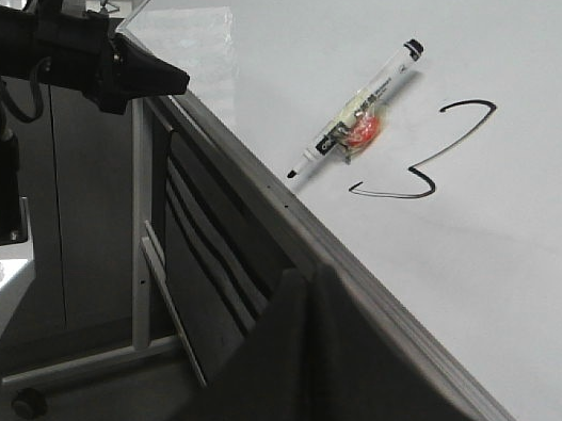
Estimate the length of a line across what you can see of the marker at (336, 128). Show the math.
Actual size ≈ 13.6 cm
Opposite edges: (290, 177), (420, 43)
Apparent size = sqrt((420 - 290)^2 + (177 - 43)^2) = 187 px
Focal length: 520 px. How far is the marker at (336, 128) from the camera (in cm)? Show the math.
Distance = focal length * actual size / apparent size = 520 * 13.6 / 187 = 37.8 cm
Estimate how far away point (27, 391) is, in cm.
118.1
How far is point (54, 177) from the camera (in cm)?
107.2
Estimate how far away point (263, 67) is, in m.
0.541
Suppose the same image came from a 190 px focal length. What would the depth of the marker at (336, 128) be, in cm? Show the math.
Distance = focal length * actual size / apparent size = 190 * 13.6 / 187 = 13.8 cm
